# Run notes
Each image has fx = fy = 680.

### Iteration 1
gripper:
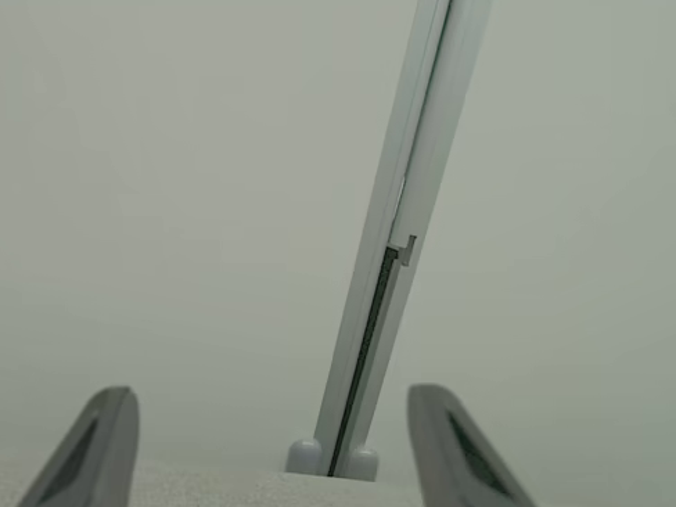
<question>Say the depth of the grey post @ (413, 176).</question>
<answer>The depth is 0.756m.</answer>

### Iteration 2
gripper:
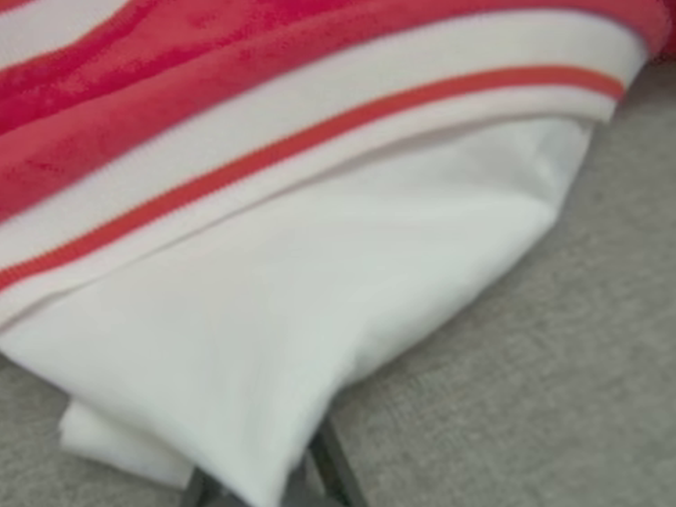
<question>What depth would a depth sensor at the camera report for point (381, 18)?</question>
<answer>Point (381, 18) sits about 0.130m away.</answer>

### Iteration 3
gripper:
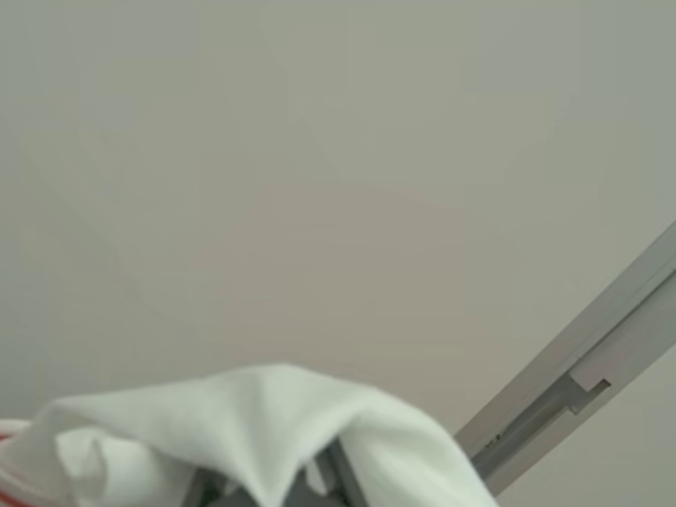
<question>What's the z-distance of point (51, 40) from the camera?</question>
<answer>0.431m from the camera.</answer>
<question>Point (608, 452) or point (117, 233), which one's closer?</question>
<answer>Point (117, 233) is the nearer one.</answer>
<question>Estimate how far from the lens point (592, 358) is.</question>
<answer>Roughly 0.529m.</answer>
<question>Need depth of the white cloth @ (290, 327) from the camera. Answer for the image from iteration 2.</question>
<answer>Looks like 0.103m.</answer>
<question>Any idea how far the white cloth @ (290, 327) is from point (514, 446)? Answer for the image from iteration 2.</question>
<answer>Roughly 0.040m.</answer>
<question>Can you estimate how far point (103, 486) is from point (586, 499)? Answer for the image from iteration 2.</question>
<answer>It's about 0.074m.</answer>
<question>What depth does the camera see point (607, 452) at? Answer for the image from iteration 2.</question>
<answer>Close to 0.108m.</answer>
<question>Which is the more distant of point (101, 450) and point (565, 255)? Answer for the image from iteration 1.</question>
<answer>Probably point (565, 255).</answer>
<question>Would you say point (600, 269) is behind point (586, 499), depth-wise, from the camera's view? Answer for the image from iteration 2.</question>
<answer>yep</answer>
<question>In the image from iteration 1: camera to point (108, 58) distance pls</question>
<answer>I'd estimate 0.668m.</answer>
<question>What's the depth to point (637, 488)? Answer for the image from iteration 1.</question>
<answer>0.897m or so.</answer>
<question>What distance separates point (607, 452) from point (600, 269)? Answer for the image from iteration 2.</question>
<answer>About 0.038m.</answer>
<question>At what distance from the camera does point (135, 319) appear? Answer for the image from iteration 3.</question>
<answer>That's 0.503m.</answer>
